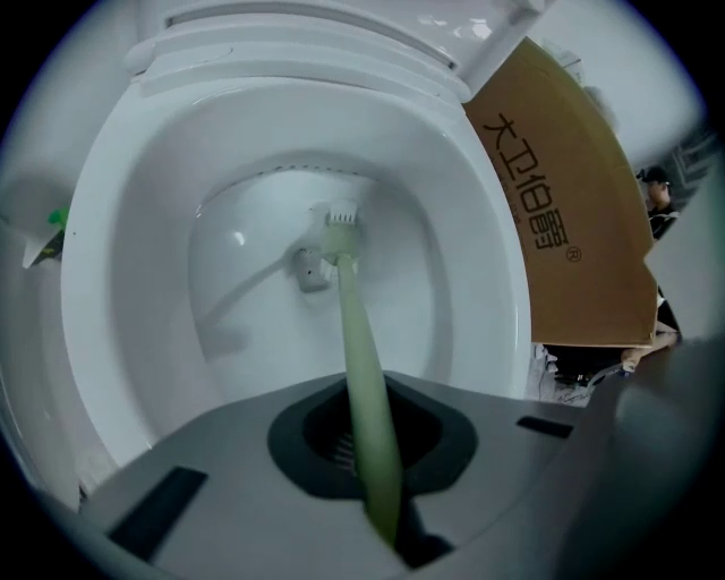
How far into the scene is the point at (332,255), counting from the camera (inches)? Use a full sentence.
From the look of it, the point at (332,255) is 7.5 inches from the camera.
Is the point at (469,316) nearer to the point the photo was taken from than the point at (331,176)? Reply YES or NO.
YES
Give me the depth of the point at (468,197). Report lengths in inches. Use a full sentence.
From the lens, the point at (468,197) is about 5.7 inches away.
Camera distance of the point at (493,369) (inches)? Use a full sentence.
The estimated depth of the point at (493,369) from the camera is 5.5 inches.
